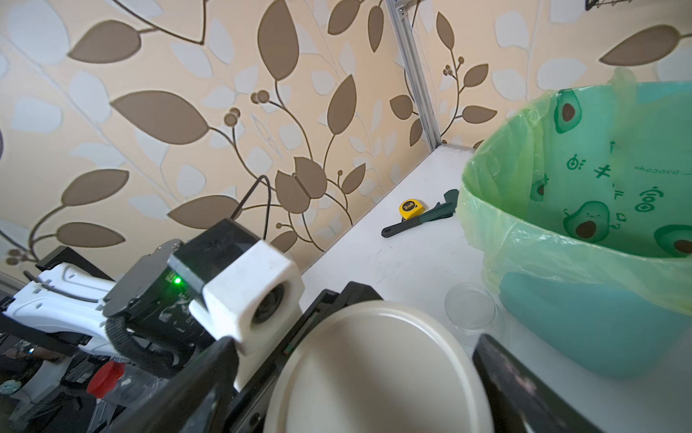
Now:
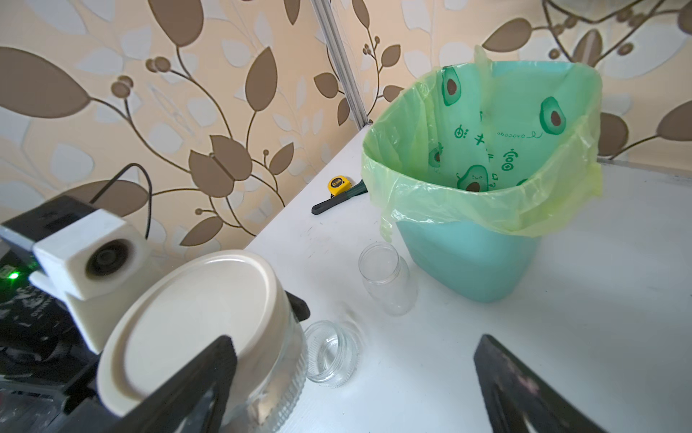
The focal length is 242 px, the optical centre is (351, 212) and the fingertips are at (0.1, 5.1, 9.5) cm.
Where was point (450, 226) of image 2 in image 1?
[583, 286]
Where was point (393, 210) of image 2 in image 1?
[505, 259]
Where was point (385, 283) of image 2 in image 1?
[476, 333]
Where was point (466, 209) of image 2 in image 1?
[620, 273]
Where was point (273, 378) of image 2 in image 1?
out of view
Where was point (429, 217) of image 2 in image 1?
[556, 274]
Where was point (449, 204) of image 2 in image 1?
[592, 263]
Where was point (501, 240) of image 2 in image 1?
[654, 312]
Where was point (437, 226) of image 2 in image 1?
[563, 284]
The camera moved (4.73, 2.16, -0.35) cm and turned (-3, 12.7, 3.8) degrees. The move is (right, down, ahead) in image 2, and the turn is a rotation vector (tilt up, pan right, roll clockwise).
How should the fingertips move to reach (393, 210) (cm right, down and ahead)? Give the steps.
Same point in image 1: (505, 259)
Lens distortion: small
With the camera's turn undone = (505, 259) rotated by (3, -12.7, -3.8) degrees = (439, 234)
Shift in x = 439 - 393 = 46 px
Pixels from centre = 439 - 351 = 88 px
Depth = (focal length * move right - pixels from centre * move ahead) / shift = (242 * 4.73 - 88 * (-0.35)) / 46 = (1144.66 - (-30.8)) / 46 = 1175.46 / 46 = 25.6 cm
Right of the camera = (x - centre x) * depth / focal length = (393 - 351) * 25.6 / 242 = 4.4 cm
Down from the camera = (y - centre y) * depth / focal length = (210 - 212) * 25.6 / 242 = -0.2 cm
From the fingertips = (right, down, depth) - fingertips = (4.4, -0.2, 25.6) - (0.1, 5.1, 9.5) = (4.3, -5.3, 16.1) cm
Between the fingers? no
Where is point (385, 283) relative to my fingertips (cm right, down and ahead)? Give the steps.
Same point in image 1: (476, 333)
Lens distortion: small
With the camera's turn undone = (476, 333) rotated by (3, -12.7, -3.8) degrees = (419, 302)
Shift in x = 419 - 385 = 34 px
Pixels from centre = 419 - 351 = 68 px
Depth = (focal length * move right - pixels from centre * move ahead) / shift = (242 * 4.73 - 68 * (-0.35)) / 34 = (1144.66 - (-23.8)) / 34 = 1168.46 / 34 = 34.4 cm
Right of the camera ~ 4.7 cm
Down from the camera ~ 9.5 cm
From the fingertips = (right, down, depth) - fingertips = (4.7, 9.5, 34.4) - (0.1, 5.1, 9.5) = (4.6, 4.4, 24.9) cm
Between the fingers? no
